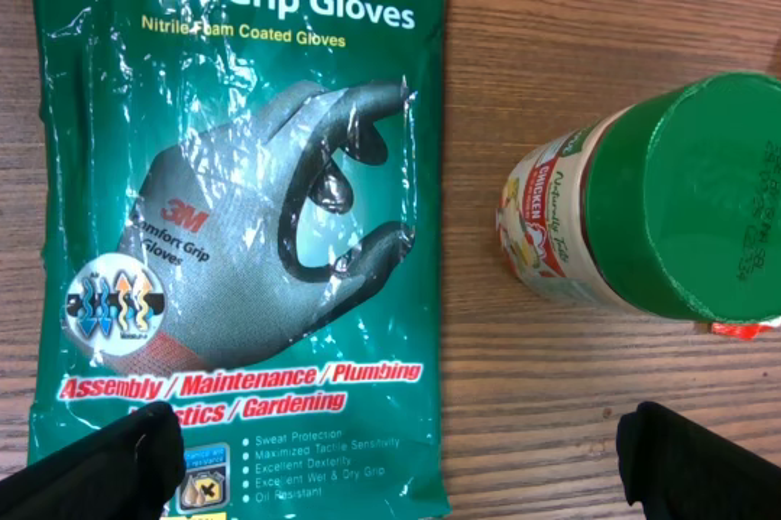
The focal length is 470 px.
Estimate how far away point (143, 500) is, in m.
0.08
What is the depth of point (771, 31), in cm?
22.9
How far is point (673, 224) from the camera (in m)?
0.12
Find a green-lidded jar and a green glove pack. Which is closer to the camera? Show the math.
Green-lidded jar: at (671, 211), depth ~ 11.6 cm
Green glove pack: at (240, 114), depth ~ 15.5 cm
Comparison: 11.6 < 15.5
Closer: green-lidded jar
